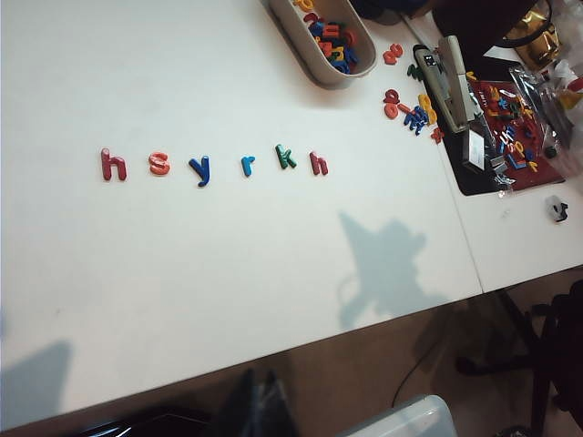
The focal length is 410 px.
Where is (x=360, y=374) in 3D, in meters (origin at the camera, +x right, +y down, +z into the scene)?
(0.213, 0.543, 1.450)

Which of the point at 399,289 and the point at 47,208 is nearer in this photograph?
the point at 47,208

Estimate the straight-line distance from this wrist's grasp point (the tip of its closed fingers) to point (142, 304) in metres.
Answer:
0.332

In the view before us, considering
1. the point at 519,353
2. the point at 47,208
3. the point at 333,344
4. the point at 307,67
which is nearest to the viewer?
the point at 47,208

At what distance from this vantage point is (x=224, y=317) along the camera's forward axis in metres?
0.429

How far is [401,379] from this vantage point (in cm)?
153.2

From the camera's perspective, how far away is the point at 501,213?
733 millimetres

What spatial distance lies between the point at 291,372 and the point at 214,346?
38.63 inches

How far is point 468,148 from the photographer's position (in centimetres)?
71.3

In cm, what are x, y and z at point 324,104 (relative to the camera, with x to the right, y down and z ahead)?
(3.6, -16.5, 59.1)

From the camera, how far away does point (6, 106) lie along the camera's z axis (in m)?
0.383

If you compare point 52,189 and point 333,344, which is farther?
point 333,344

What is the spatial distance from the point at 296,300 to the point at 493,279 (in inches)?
14.50

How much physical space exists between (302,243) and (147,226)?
0.596ft

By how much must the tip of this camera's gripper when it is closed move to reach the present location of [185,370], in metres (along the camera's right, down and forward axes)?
(-0.099, 0.106, 0.301)

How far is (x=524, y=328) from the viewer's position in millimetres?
1746

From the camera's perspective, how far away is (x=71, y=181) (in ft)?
1.289

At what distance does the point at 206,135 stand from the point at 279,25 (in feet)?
0.731

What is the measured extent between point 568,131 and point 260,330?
88.9 centimetres

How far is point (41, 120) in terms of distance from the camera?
0.394 m

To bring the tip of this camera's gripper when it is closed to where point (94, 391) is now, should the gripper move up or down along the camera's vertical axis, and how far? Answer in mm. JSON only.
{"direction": "down", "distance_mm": 109}

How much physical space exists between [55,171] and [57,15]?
176mm

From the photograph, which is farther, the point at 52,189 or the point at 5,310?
the point at 52,189

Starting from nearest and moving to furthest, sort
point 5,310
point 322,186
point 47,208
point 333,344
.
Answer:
point 5,310 < point 47,208 < point 322,186 < point 333,344

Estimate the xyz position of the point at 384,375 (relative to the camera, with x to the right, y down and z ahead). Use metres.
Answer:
(0.309, 0.564, 1.500)

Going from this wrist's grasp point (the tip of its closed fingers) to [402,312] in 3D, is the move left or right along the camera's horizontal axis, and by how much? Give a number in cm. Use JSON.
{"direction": "right", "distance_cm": 14.6}

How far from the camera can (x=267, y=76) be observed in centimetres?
55.3
